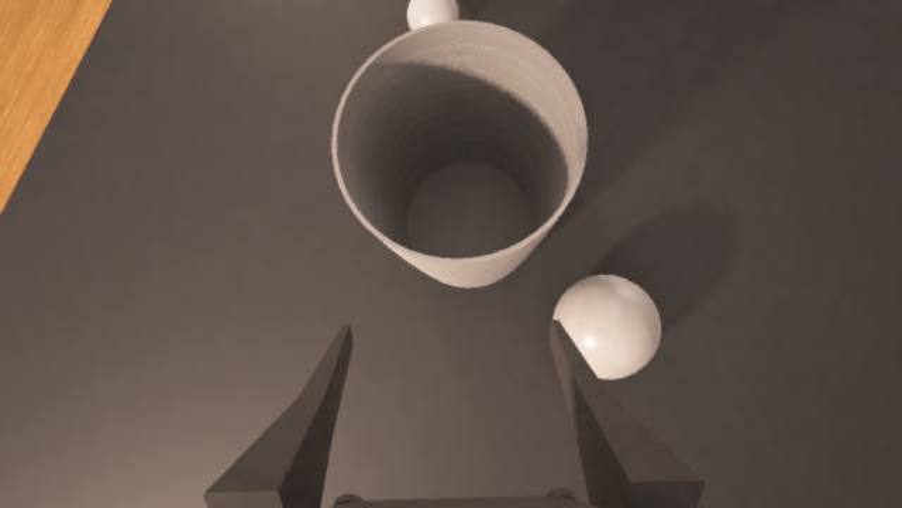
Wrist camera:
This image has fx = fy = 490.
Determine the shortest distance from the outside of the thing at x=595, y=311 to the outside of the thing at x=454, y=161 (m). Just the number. 0.03
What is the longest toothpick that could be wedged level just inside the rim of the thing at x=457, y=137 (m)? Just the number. 0.10
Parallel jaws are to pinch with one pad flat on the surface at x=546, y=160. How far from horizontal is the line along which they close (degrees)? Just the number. 2
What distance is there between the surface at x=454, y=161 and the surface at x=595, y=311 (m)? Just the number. 0.15
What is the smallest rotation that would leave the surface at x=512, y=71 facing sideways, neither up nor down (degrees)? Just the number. 1
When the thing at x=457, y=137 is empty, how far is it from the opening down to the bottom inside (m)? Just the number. 0.16
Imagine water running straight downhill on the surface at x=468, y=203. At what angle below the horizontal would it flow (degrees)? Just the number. 0
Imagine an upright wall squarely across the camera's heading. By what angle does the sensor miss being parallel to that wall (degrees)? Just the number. 80
